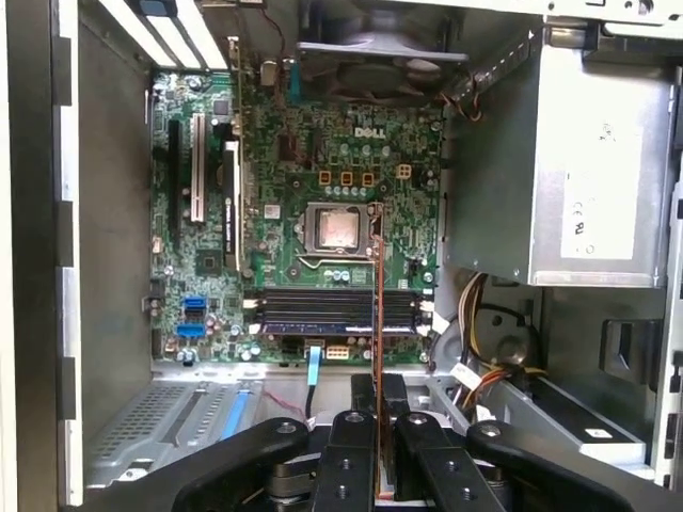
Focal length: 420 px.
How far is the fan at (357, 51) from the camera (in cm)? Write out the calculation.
Physical size ≈ 8.8 cm
Edges: (298, 48), (466, 57)
Size in the image = sqrt((466 - 298)^2 + (57 - 48)^2) = 168 px
Depth = focal length * physical size / size in the image = 420 * 8.8 / 168 = 22.0 cm
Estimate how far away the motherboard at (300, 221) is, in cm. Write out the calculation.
Physical size ≈ 24.4 cm
Edges: (151, 216), (437, 226)
Size in the image = sqrt((437 - 151)^2 + (226 - 216)^2) = 286 px
Depth = focal length * physical size / size in the image = 420 * 24.4 / 286 = 35.8 cm
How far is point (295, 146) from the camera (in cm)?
35.5
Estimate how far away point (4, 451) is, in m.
0.208
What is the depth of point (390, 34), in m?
0.218
